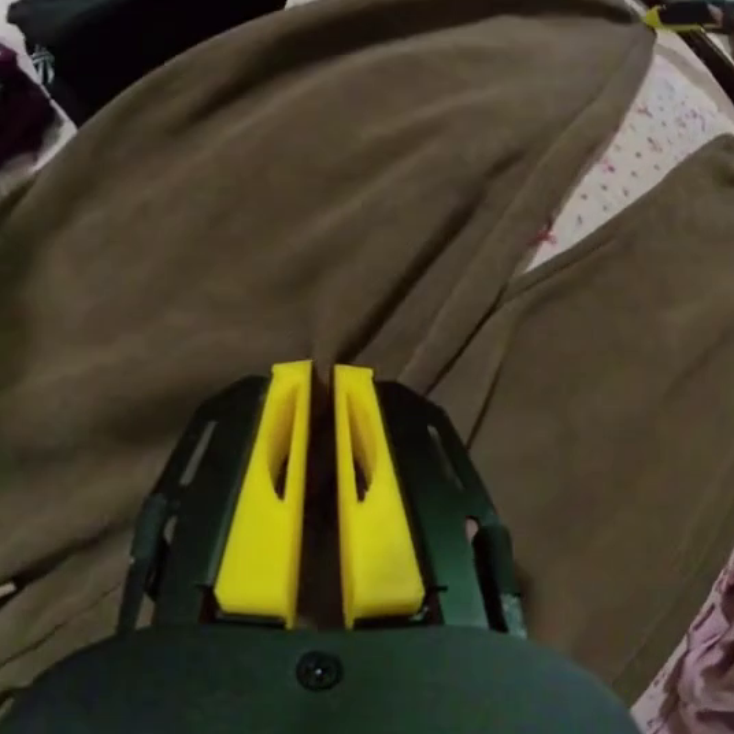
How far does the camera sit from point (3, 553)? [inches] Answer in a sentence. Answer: From where the picture was taken, point (3, 553) is about 6.6 inches away.
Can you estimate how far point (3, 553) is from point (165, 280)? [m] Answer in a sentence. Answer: Measured point to point, point (165, 280) and point (3, 553) are 0.226 meters apart.
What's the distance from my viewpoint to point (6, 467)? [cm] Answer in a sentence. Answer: The range from the camera to point (6, 467) is 18.7 centimeters.
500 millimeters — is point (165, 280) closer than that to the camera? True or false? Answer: True.
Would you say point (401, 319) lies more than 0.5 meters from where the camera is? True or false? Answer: False.
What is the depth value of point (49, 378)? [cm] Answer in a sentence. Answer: In camera coordinates, point (49, 378) has a depth of 19.3 centimeters.
